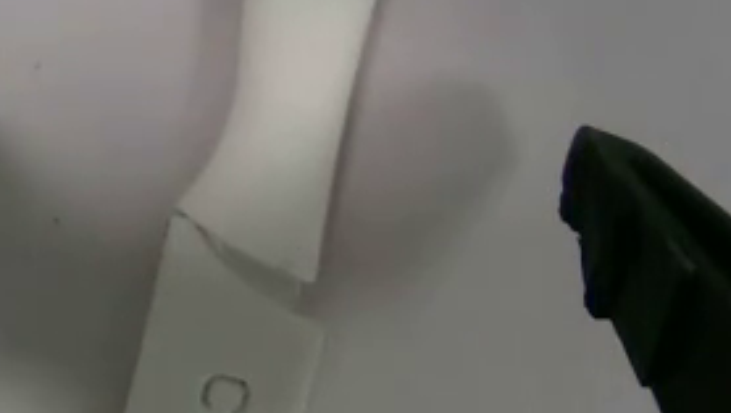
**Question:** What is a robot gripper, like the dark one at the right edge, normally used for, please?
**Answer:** Grasping and moving objects

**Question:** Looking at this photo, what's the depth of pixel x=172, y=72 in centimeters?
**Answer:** Looks like 12.7 cm.

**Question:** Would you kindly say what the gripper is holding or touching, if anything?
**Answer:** The gripper does not appear to be holding or touching anything in view.

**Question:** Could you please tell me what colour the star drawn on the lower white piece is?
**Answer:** The mark on the lower white piece is a rounded loop rather than a star, and it is dark grey.

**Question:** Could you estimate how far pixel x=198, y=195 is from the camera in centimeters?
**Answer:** Maybe 12.8 cm.

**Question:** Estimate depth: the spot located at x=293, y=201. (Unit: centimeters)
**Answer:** Looks like 12.9 cm.

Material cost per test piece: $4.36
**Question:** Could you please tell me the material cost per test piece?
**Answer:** $4.36

